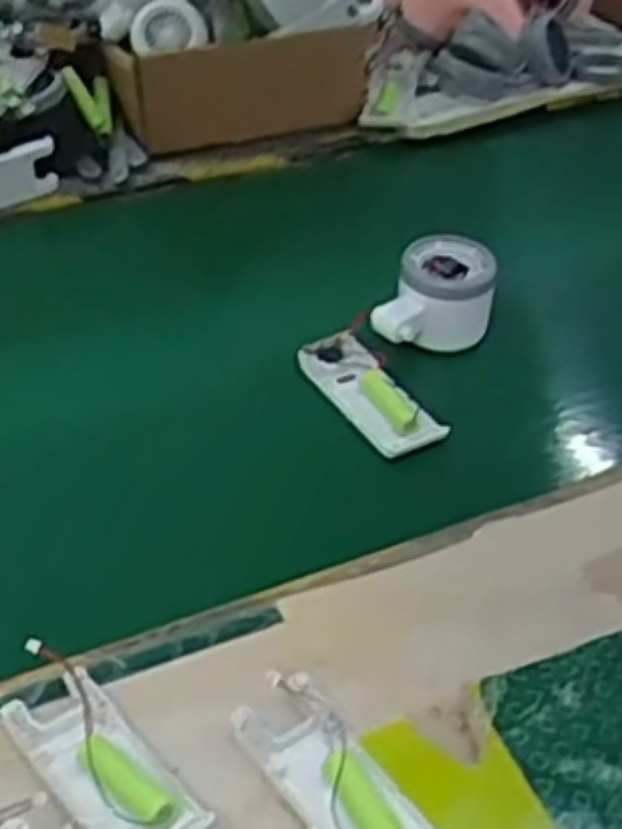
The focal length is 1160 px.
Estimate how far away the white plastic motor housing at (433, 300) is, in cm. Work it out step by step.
Opposite edges: (370, 313), (491, 313)
Real size ≈ 7.5 cm
Apparent size = 491 - 370 = 121 px
Depth = focal length × real size / apparent size = 1160 × 7.5 / 121 = 71.9 cm
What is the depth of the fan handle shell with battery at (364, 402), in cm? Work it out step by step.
Opposite edges: (312, 341), (422, 449)
Real size ≈ 9.1 cm
Apparent size = √((422 - 312)² + (449 - 341)²) = 154 px
Depth = focal length × real size / apparent size = 1160 × 9.1 / 154 = 68.5 cm
